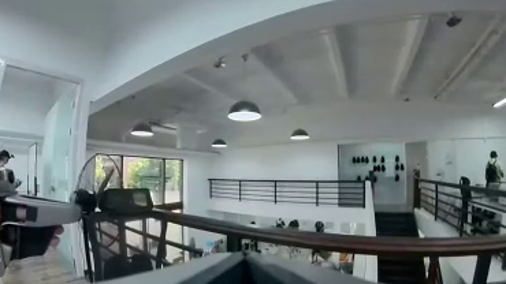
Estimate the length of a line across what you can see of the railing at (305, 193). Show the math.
True size ~ 589.8 cm
Endpoints: (209, 192), (364, 194)
Apparent size = sqrt((364 - 209)**2 + (194 - 192)**2) = 155 px
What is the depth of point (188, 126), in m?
5.808
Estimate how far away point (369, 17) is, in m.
0.951
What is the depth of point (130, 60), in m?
1.822
